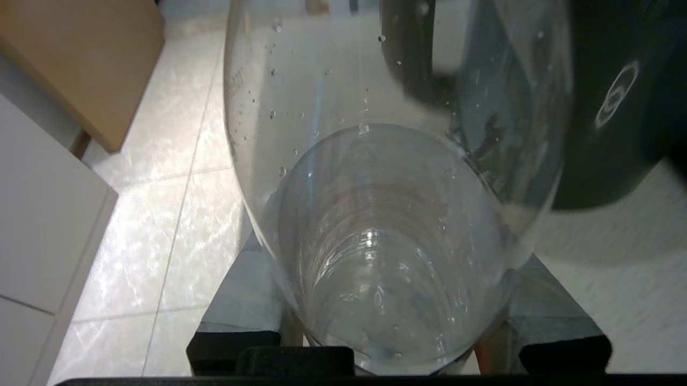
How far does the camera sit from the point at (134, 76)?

74.6 in from the camera.

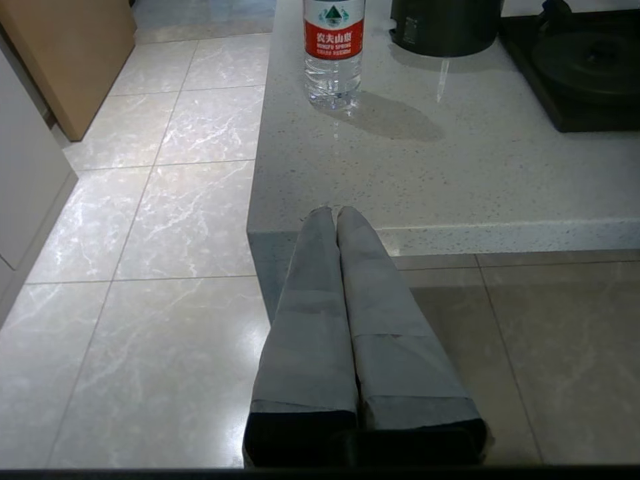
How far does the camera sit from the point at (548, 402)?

43.5 in from the camera.

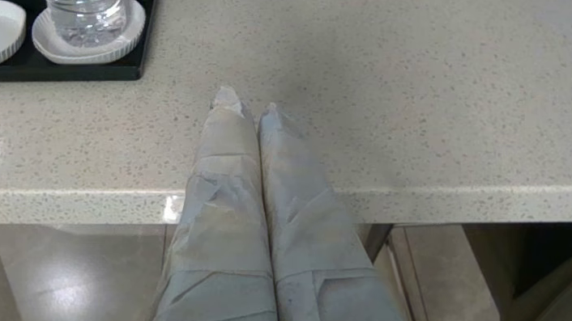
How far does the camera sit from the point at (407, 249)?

49.6 in from the camera.

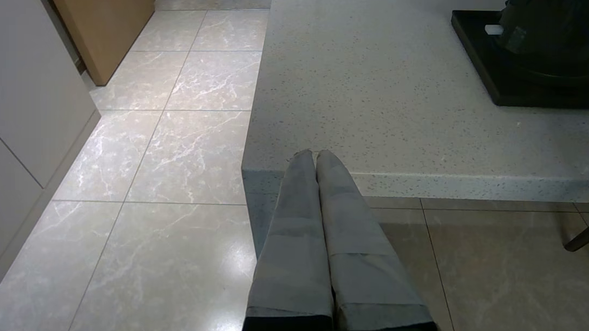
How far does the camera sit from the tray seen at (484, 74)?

19.2 in from the camera.

